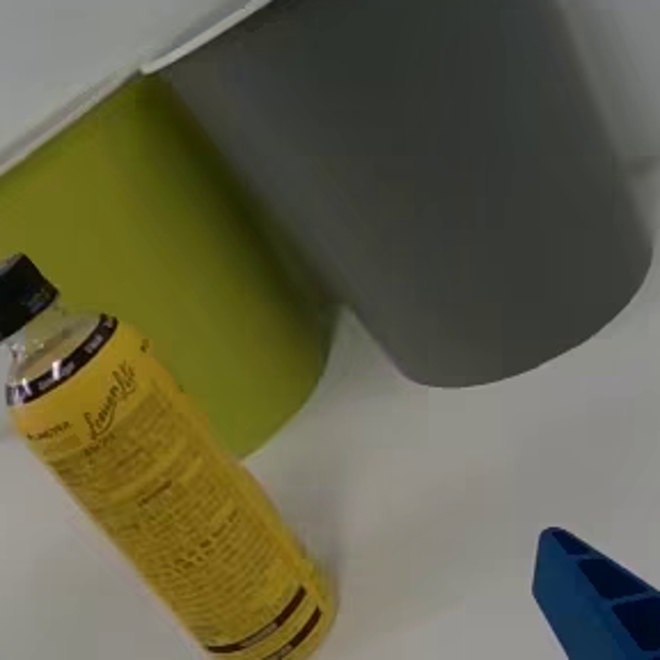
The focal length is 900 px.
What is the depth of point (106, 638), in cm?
48.5
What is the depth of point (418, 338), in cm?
47.3
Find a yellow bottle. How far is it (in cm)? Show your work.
Location: (166, 498)
Edges: (88, 514), (202, 423)
Size in the image = sqrt((202 - 88)^2 + (514 - 423)^2) = 146 px
Physical size ≈ 5.8 cm
Depth = focal length * physical size / size in the image = 900 * 5.8 / 146 = 35.8 cm
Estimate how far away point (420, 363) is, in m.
0.49
